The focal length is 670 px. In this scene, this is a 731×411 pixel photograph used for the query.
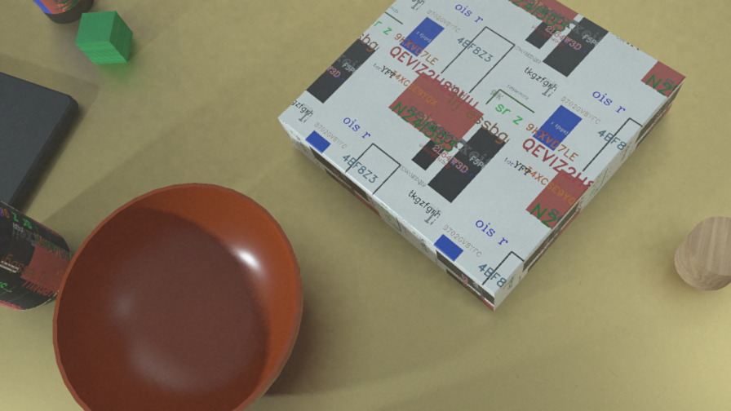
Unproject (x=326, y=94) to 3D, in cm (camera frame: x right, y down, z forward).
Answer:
(-2.8, -8.1, 48.6)

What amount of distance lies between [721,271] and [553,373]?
120 millimetres

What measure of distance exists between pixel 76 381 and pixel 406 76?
302mm

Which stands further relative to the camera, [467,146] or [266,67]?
[266,67]

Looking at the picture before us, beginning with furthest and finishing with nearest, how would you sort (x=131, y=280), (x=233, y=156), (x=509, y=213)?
(x=233, y=156) → (x=131, y=280) → (x=509, y=213)

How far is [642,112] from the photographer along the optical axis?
0.44 m

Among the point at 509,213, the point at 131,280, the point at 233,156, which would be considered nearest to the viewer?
the point at 509,213

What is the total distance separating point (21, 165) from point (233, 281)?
0.705ft

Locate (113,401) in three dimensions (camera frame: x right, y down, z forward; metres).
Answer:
(-0.165, 0.128, 0.438)

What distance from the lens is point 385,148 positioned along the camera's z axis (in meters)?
0.46

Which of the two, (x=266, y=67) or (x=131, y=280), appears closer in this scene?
(x=131, y=280)

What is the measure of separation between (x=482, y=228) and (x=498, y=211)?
0.01 m

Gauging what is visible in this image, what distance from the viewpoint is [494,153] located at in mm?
448

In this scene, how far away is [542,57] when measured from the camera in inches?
18.45

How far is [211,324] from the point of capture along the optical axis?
18.96 inches

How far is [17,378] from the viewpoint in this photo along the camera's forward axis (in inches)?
19.47

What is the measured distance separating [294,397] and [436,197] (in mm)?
167

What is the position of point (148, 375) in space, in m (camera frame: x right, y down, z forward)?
(-0.152, 0.119, 0.467)

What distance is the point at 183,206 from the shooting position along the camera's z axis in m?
0.48

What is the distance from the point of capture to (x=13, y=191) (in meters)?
0.54

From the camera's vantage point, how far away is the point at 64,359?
1.418 feet

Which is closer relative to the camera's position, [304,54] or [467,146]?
[467,146]

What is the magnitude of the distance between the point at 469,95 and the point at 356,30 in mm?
142
